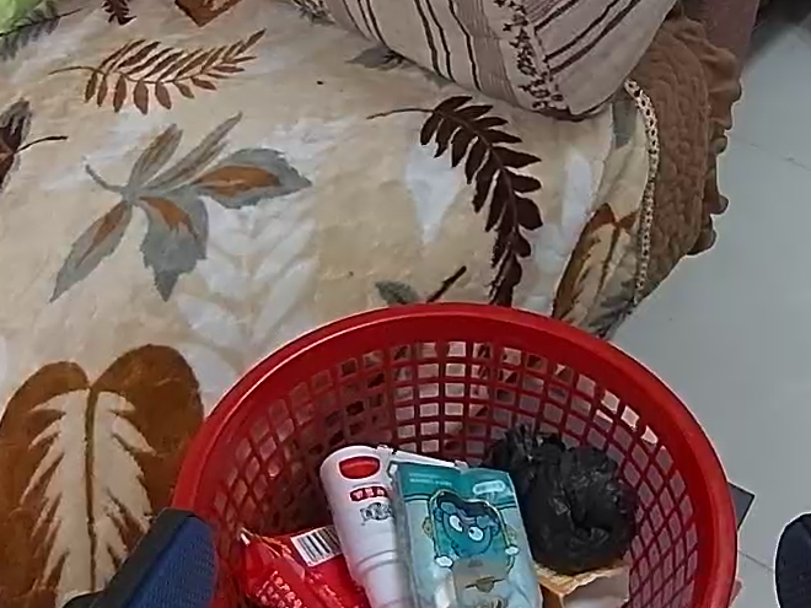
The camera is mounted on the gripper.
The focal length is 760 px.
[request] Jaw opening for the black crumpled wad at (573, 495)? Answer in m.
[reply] 0.048 m
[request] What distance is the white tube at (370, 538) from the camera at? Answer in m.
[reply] 0.301 m
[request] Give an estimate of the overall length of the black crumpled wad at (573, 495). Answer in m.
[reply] 0.075 m
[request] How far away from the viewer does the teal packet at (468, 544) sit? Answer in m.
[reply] 0.296 m
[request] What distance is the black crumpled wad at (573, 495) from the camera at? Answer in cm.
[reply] 31.7 cm
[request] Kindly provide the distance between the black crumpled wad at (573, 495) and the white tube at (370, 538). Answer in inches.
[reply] 3.5 in
